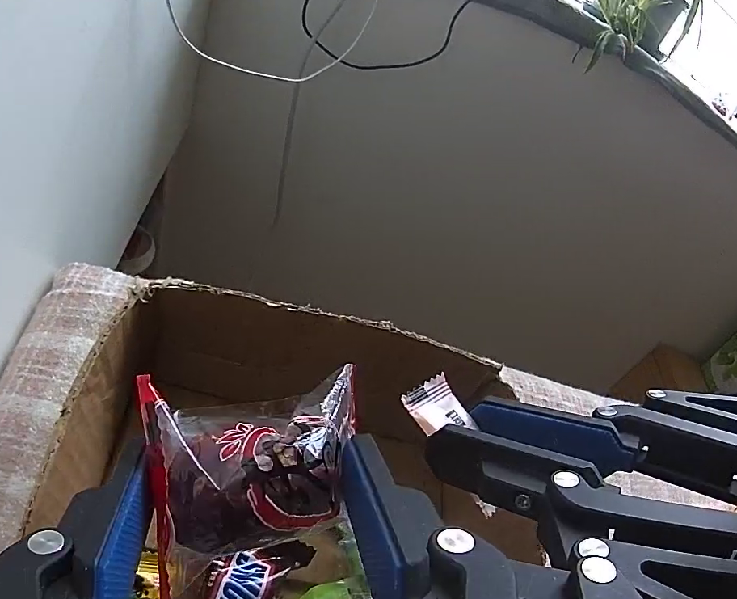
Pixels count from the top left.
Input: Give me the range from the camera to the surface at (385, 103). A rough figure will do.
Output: 56 cm
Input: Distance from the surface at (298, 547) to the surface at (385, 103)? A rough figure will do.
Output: 50 cm
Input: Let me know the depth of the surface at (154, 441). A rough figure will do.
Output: 10 cm
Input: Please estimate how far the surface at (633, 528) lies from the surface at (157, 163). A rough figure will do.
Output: 49 cm
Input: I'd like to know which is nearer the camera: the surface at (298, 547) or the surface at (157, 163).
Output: The surface at (298, 547)
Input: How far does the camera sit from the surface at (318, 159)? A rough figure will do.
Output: 60 cm
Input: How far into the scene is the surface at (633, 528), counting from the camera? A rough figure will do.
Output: 9 cm
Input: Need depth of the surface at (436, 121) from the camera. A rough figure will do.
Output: 57 cm
